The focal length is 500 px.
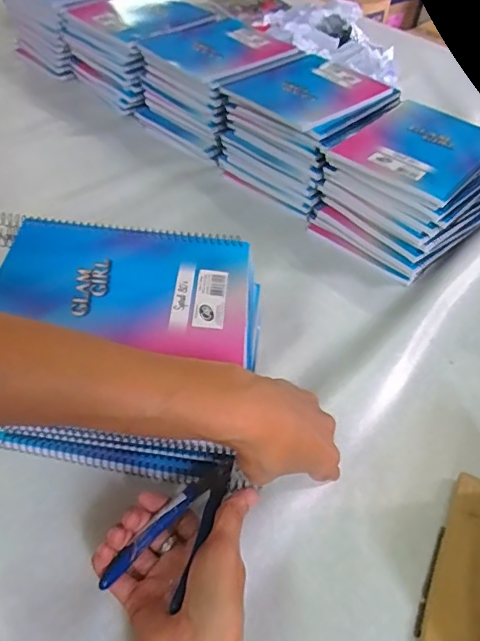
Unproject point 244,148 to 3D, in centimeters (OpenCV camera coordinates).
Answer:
(0.6, -24.2, 70.4)

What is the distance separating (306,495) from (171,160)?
0.538 meters

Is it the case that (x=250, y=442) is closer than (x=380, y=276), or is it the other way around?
(x=250, y=442)

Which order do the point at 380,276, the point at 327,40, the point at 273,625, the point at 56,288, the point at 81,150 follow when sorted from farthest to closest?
the point at 327,40 → the point at 81,150 → the point at 380,276 → the point at 56,288 → the point at 273,625

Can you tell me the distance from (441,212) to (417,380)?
187 mm

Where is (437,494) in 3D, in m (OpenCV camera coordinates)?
(0.167, 0.146, 0.422)

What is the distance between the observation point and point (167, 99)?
77.0 cm

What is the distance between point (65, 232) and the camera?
0.429m

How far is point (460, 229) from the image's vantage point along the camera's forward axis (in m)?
0.617

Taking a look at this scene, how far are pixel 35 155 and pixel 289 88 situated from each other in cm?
36.9

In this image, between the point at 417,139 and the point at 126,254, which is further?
the point at 417,139

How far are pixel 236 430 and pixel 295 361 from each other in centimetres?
23.5

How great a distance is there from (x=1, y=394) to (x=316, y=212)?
50.7 centimetres

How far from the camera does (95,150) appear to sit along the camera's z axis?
0.756 metres

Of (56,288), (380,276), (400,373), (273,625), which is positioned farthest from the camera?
(380,276)

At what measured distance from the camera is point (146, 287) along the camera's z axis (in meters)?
0.399

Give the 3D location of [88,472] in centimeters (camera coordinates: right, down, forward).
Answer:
(-12.3, 12.4, 40.8)

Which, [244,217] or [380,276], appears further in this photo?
[244,217]

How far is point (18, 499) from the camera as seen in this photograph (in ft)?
1.282

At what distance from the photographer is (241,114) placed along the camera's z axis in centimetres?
67.9

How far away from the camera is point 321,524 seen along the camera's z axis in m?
0.395

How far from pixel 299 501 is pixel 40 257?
28.7cm

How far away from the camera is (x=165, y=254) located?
42.3 cm
